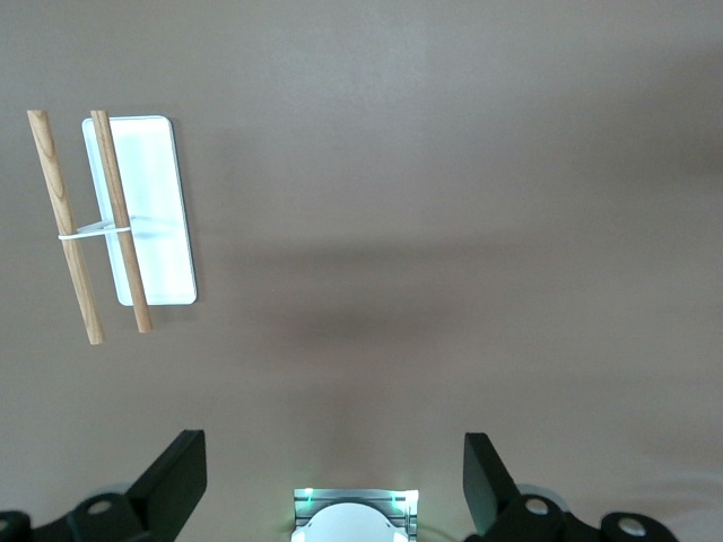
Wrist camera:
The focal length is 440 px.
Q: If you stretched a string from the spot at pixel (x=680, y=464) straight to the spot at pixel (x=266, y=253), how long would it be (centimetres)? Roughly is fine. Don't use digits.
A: Seventy centimetres.
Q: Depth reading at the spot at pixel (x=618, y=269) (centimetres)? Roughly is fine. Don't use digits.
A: Fifty-seven centimetres.
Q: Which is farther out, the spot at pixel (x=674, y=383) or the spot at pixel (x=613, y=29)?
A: The spot at pixel (x=674, y=383).
